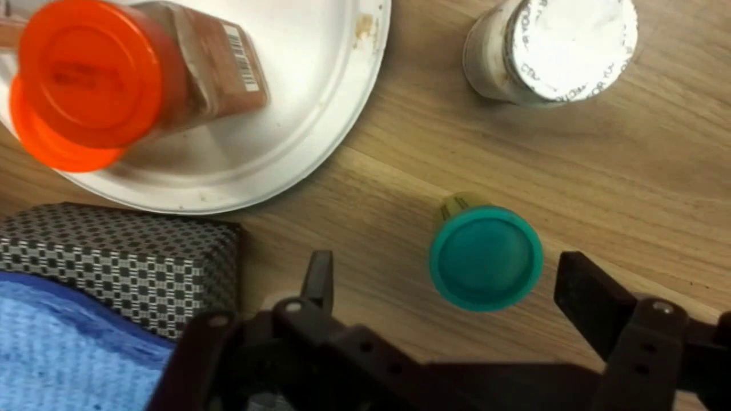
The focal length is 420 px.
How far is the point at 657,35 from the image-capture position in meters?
0.209

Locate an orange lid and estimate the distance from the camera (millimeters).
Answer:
[66, 156], 186 millimeters

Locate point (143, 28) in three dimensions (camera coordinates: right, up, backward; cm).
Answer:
(-6.5, 5.2, -12.2)

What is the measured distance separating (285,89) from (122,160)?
0.325ft

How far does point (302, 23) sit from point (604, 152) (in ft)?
0.571

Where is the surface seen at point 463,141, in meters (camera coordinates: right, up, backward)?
(0.052, 0.037, -0.229)

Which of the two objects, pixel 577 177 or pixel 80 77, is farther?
pixel 577 177

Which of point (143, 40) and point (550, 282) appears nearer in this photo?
point (143, 40)

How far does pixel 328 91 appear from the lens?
0.211 m

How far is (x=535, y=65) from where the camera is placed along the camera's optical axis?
138 millimetres

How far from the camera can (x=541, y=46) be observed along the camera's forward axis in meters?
0.136

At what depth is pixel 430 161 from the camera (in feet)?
0.766

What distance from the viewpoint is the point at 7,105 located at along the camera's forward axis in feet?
0.713

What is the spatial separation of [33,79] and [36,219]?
0.407 ft

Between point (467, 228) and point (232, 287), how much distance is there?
134mm

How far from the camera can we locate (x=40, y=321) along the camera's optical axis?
17.9 cm

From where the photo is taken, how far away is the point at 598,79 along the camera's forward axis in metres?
0.138

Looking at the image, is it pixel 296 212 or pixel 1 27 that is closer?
pixel 1 27
